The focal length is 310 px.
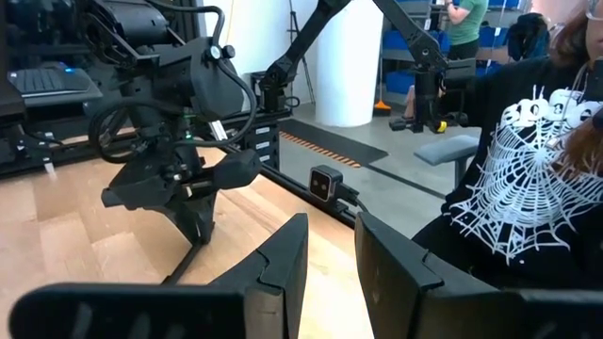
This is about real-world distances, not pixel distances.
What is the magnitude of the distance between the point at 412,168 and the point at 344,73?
4.399 feet

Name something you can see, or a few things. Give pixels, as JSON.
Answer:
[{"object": "black printed shirt", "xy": [528, 161]}]

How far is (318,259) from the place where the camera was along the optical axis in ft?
1.211

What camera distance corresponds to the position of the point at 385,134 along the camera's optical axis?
3.446m

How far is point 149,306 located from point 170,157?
0.328 meters

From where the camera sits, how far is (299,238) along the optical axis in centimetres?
8.0

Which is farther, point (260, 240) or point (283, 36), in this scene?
point (283, 36)

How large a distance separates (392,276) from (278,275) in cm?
2.8

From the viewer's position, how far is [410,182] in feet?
7.841

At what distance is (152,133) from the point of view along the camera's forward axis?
1.110ft

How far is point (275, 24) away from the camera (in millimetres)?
3512

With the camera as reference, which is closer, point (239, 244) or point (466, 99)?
point (239, 244)

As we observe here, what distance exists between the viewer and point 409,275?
6.3 cm

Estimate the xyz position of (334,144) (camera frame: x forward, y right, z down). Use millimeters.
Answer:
(3102, 310, -284)

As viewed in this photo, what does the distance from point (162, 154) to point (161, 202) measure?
0.057 m

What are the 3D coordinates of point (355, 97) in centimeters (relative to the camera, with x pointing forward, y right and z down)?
(344.7, 58.0, -84.9)

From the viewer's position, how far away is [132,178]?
317 mm

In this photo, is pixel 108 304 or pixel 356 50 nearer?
pixel 108 304
